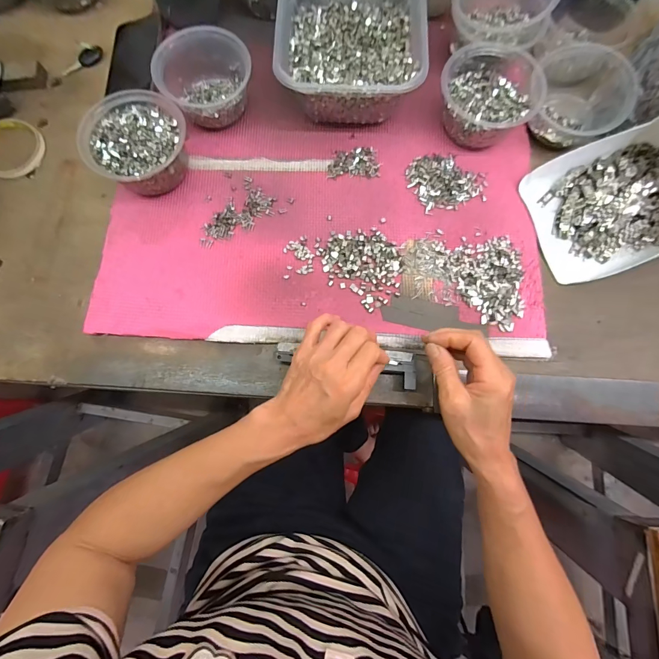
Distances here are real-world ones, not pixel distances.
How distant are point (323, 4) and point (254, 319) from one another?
15.89 inches

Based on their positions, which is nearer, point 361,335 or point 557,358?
point 361,335

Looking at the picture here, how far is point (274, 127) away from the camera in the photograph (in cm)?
45.5

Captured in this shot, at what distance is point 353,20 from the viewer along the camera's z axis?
0.432 m

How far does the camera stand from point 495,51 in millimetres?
404

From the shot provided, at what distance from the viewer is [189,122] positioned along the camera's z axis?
429mm

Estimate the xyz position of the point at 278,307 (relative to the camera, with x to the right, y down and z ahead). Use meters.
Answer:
(-0.060, -0.026, 0.397)

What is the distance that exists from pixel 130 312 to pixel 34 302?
124 millimetres

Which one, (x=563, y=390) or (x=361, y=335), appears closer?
(x=361, y=335)

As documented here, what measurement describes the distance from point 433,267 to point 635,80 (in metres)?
0.311

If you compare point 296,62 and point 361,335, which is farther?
point 296,62

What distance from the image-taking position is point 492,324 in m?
0.387

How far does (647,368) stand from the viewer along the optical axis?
39.2 centimetres

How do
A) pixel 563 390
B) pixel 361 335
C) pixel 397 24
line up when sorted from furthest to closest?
pixel 397 24 > pixel 563 390 > pixel 361 335

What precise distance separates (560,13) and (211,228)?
23.15 inches

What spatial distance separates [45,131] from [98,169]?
0.548ft

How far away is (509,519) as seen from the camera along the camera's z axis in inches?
11.62

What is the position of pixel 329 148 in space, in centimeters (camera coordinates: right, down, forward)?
(0.0, -23.4, 44.0)

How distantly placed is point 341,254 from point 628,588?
534 mm

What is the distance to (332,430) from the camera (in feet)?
1.045

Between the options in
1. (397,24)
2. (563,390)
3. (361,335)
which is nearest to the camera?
(361,335)

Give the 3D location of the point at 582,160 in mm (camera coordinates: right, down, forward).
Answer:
(308, -205, 415)

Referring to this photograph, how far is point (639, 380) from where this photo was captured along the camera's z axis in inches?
14.96
